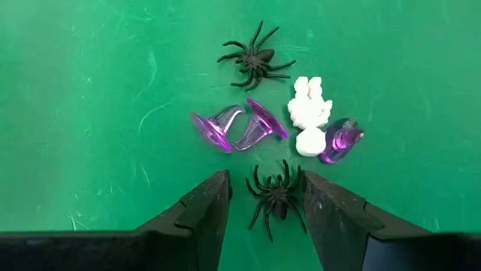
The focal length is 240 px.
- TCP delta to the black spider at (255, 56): 0.4 centimetres to the left, then 5.2 centimetres up, then 2.4 centimetres forward
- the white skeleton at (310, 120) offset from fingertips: 2.0 centimetres to the right, then 2.6 centimetres up, then 0.7 centimetres forward
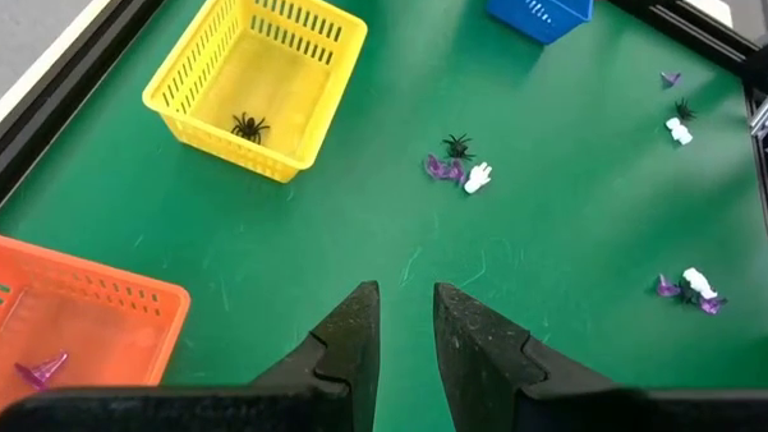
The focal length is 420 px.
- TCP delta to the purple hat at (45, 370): 19.7 centimetres to the left, then 10.2 centimetres down, then 9.6 centimetres forward
